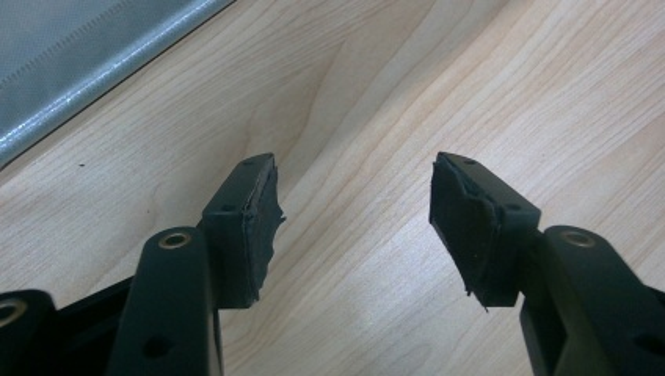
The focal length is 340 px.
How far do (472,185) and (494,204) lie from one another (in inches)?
0.46

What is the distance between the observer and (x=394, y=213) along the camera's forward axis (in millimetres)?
158

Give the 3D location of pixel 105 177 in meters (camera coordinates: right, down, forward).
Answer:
(-0.099, -0.005, 0.148)

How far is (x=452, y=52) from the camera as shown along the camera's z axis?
168 millimetres

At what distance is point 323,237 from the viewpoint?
15.4 cm

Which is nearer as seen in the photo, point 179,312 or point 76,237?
point 179,312

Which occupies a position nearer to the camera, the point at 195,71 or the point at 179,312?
the point at 179,312

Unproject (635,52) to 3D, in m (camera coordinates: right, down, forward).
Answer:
(0.159, -0.071, 0.177)

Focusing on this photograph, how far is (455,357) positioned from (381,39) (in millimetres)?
153

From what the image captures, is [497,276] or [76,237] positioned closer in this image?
[497,276]

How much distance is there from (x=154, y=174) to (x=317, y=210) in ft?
0.24

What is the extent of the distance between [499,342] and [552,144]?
0.10 m

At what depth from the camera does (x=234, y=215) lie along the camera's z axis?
77 mm

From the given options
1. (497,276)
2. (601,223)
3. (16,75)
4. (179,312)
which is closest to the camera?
(179,312)

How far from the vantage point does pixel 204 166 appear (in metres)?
0.15

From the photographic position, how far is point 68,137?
0.15 metres

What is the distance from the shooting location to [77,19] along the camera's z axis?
0.489ft

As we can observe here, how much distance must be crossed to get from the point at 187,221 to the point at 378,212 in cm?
8.6

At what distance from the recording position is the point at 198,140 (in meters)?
0.15

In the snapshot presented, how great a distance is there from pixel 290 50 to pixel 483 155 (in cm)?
10.5

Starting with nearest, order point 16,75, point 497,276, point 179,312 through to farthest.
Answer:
point 179,312
point 497,276
point 16,75

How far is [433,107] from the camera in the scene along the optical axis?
164 mm

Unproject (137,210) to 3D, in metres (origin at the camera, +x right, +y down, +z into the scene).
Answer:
(-0.085, 0.010, 0.148)
